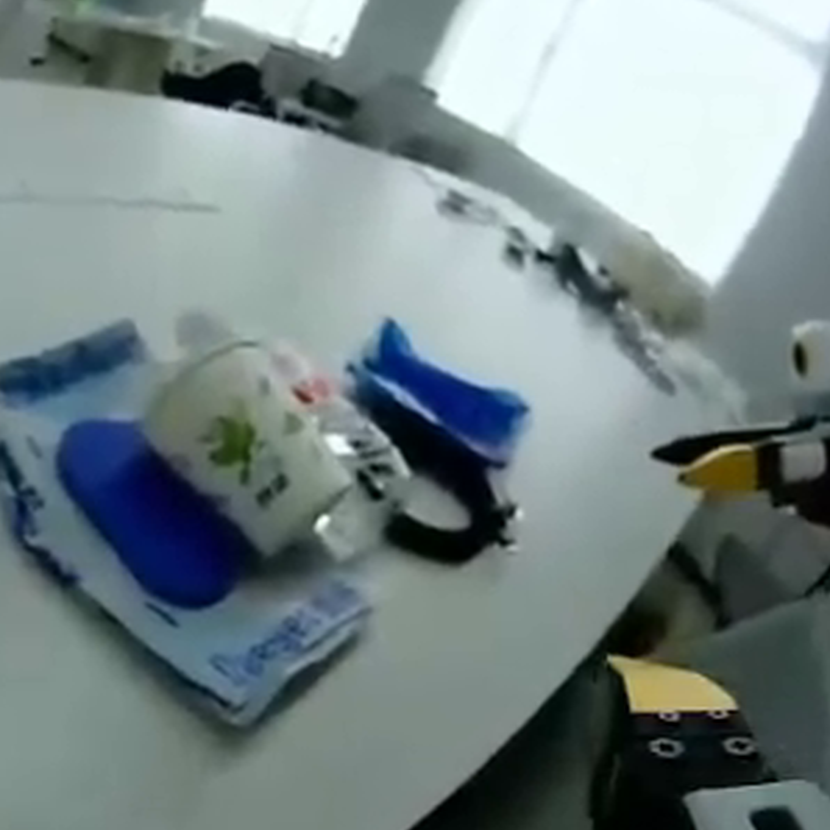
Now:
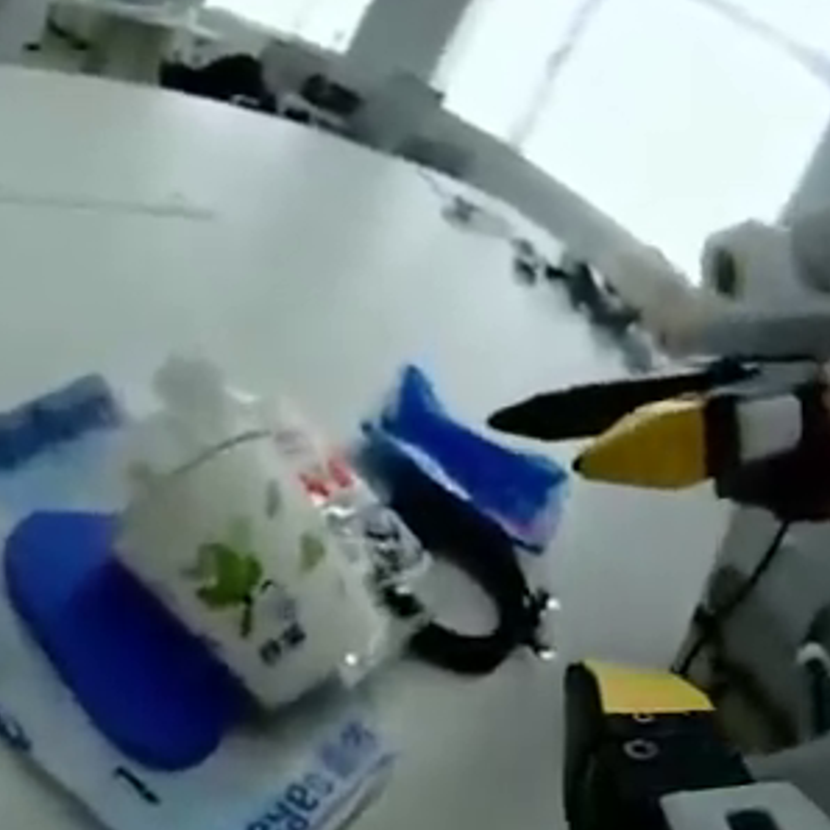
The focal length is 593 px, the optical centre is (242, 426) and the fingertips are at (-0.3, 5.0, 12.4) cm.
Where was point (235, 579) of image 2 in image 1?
[236, 441]
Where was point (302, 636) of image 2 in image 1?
[286, 483]
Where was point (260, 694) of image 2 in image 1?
[258, 543]
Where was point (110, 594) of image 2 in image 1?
[142, 477]
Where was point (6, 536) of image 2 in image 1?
[58, 437]
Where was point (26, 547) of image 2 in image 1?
[74, 445]
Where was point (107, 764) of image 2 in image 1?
[138, 598]
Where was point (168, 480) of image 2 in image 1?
[183, 376]
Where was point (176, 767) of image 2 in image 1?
[194, 606]
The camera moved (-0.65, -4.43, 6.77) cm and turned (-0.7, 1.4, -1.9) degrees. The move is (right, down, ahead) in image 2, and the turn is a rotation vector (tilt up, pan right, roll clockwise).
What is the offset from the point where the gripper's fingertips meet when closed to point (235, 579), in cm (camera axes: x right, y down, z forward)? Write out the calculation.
In image 1: (236, 441)
Lens distortion: small
Without the rotation = (236, 441) rotated by (0.7, -1.4, 1.9) degrees = (221, 433)
Disparity in y = 433 − 579 = -146 px
Pixels from centre = 433 − 426 = 7 px
Depth = (focal length × move down − pixels from centre × move ahead) ÷ disparity = (593 × (-4.43) − 7 × 6.77) ÷ (-146) = (-2626.99 − 47.39) ÷ (-146) = -2674.38 ÷ (-146) = 18.3 cm
Right of the camera ≈ -0.2 cm
Down from the camera ≈ 4.9 cm
From the fingertips = (right, down, depth) − fingertips = (-0.2, 4.9, 18.3) − (-0.3, 5.0, 12.4) = (0.1, -0.1, 5.9) cm
Between the fingers? no
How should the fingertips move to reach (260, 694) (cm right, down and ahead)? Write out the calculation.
In image 1: (258, 543)
Lens distortion: too large to triangulate
Depth ≈ 18.0 cm
Right of the camera ≈ 0.6 cm
Down from the camera ≈ 8.8 cm
From the fingertips = (right, down, depth) − fingertips = (0.6, 8.8, 18.0) − (-0.3, 5.0, 12.4) = (0.9, 3.8, 5.6) cm
Between the fingers? no
